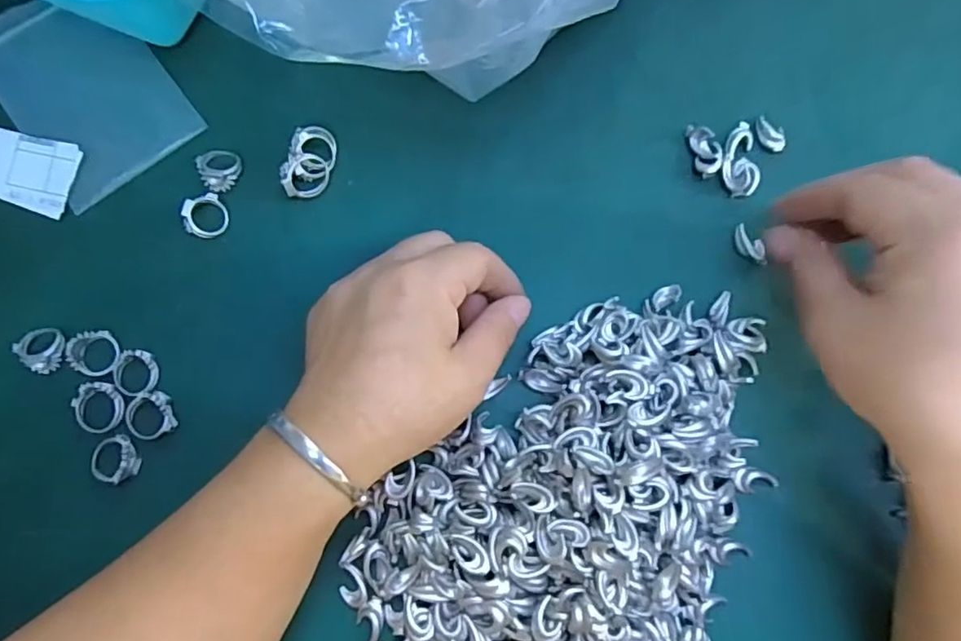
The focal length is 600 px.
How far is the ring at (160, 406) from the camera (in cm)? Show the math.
Endpoints: (124, 419), (176, 419)
Actual span ≈ 2.4 cm
Span in the image = 176 - 124 = 52 px
Distance = focal length × actual span / span in the image = 600 × 2.4 / 52 = 27.7 cm
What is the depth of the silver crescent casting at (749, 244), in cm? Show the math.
Endpoints: (733, 232), (766, 261)
Actual span ≈ 2.1 cm
Span in the image = √((766 - 733)² + (261 - 232)²) = 44 px
Distance = focal length × actual span / span in the image = 600 × 2.1 / 44 = 28.6 cm
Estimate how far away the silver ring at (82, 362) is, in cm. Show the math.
Endpoints: (65, 352), (121, 352)
Actual span ≈ 2.7 cm
Span in the image = 121 - 65 = 56 px
Distance = focal length × actual span / span in the image = 600 × 2.7 / 56 = 28.9 cm
